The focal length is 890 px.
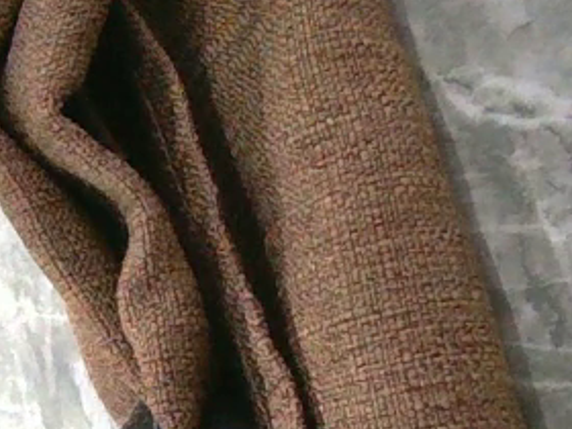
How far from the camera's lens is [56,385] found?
219 millimetres

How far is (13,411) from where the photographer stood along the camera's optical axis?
9.45 inches

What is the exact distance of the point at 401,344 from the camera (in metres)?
0.110

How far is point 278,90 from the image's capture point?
0.126 meters

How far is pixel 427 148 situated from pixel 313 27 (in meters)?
0.023

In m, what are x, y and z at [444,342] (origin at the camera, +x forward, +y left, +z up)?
(0.109, -0.019, -0.016)

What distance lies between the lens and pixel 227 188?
0.447 feet

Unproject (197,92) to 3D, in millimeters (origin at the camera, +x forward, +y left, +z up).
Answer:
(142, 14, 19)

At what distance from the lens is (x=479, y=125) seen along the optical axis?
0.392 feet

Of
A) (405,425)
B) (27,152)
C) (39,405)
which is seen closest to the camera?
(405,425)

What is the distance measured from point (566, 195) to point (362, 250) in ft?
0.083

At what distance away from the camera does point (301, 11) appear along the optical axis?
0.125 m

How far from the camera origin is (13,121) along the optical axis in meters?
0.145

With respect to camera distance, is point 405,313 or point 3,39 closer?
point 405,313

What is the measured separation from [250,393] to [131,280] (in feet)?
0.077

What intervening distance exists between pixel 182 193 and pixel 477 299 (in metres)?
0.049

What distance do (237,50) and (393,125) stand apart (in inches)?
1.17

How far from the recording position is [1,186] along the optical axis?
0.479ft

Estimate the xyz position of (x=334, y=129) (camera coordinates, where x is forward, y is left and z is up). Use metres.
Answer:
(0.119, -0.006, 0.011)

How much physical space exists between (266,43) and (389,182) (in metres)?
0.029

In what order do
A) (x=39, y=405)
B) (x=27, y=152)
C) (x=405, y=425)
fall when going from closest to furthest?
1. (x=405, y=425)
2. (x=27, y=152)
3. (x=39, y=405)

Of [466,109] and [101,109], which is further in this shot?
[101,109]
